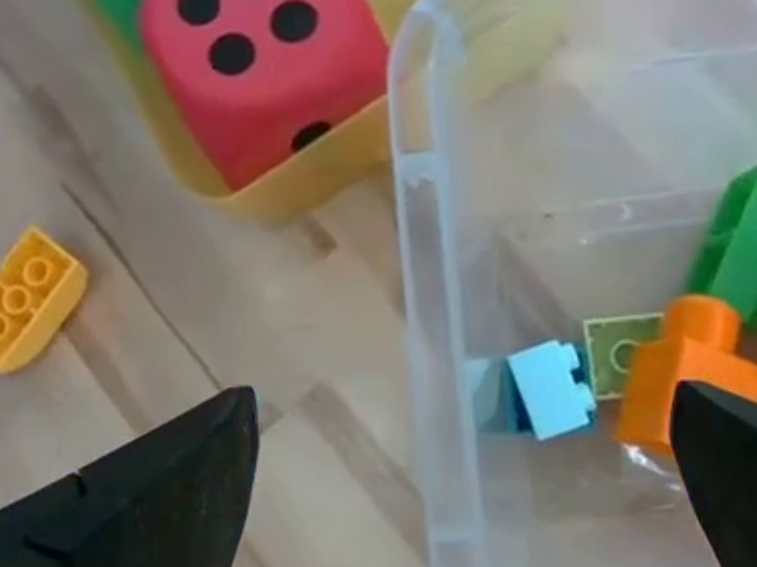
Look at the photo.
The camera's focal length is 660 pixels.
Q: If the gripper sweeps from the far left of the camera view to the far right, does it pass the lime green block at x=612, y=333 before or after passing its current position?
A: after
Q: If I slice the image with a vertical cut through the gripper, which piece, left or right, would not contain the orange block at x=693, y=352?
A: left
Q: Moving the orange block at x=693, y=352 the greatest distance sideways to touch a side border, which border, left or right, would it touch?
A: left
